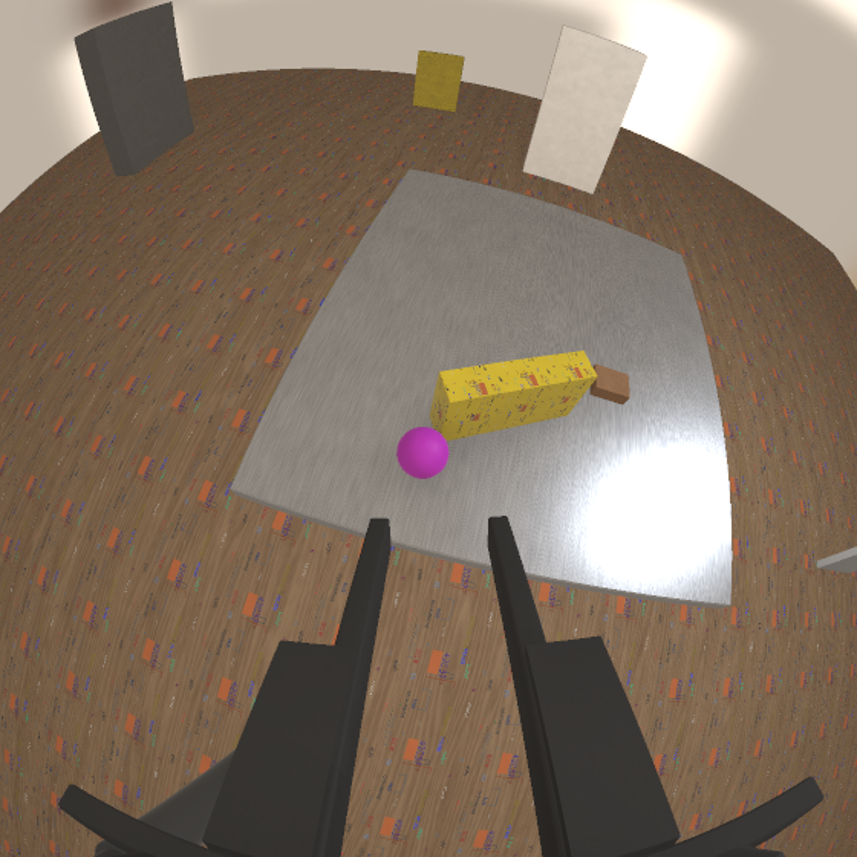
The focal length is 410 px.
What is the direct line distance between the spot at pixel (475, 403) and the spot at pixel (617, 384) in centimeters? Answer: 25 centimeters
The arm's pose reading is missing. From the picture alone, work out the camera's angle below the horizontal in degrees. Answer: 62 degrees
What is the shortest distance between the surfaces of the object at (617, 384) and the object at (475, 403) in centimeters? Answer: 5 centimeters
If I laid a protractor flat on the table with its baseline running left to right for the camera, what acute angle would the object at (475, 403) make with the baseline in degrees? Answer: 15 degrees
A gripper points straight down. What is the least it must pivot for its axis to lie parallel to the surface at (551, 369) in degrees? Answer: 90 degrees
